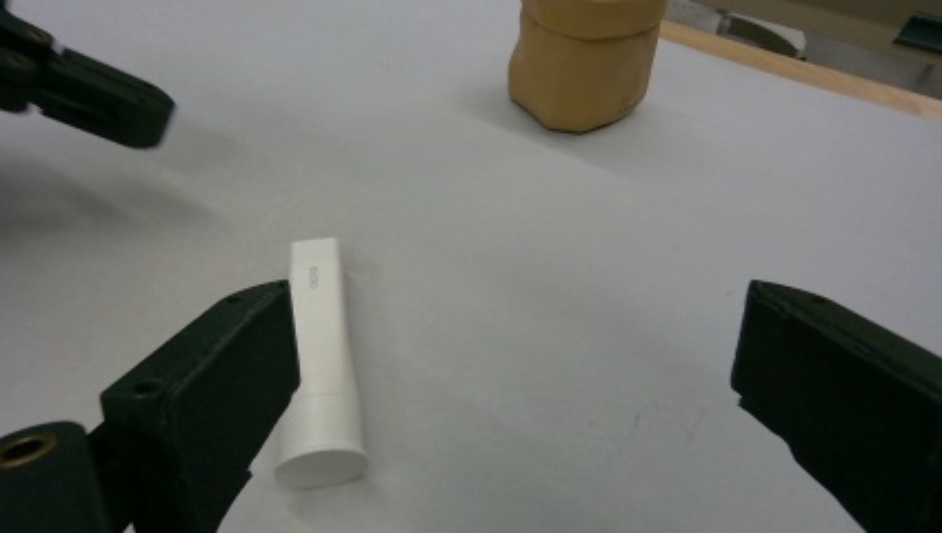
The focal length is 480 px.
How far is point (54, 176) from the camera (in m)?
0.23
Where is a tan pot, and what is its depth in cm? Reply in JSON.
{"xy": [583, 52], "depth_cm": 24.1}
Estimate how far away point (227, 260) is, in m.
0.20
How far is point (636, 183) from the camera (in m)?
0.26
